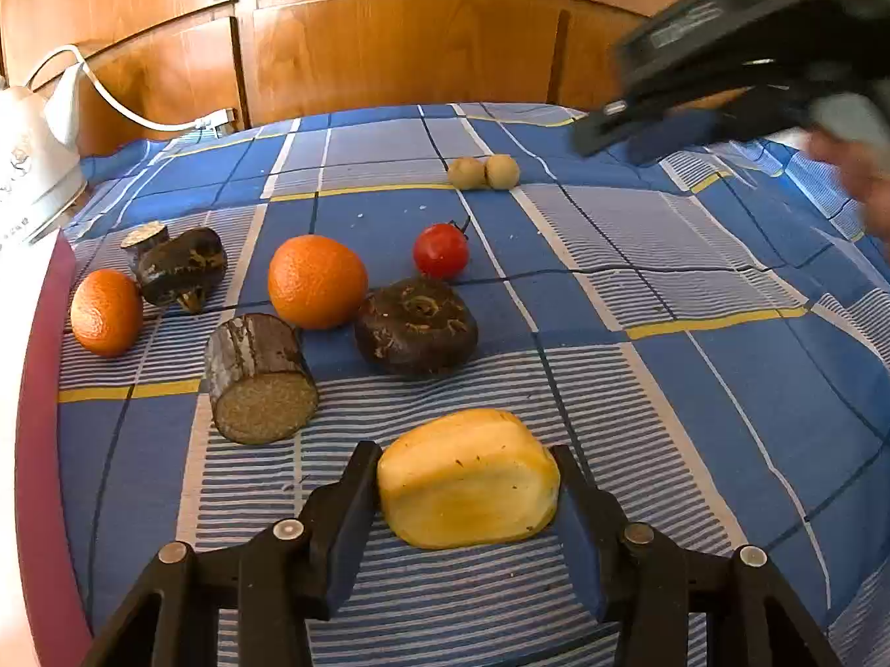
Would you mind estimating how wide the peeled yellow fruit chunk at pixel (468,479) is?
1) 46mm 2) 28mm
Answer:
1
